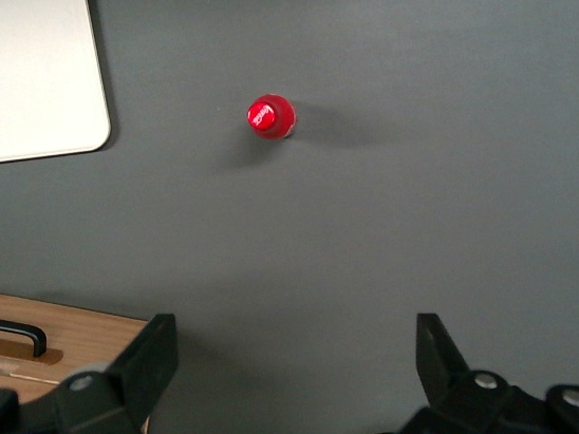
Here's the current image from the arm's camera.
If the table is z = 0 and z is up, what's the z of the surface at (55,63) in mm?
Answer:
0 millimeters
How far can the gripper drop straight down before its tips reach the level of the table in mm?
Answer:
417 millimeters
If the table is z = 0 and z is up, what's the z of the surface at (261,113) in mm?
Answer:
150 millimeters
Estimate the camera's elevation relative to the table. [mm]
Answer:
564 millimeters
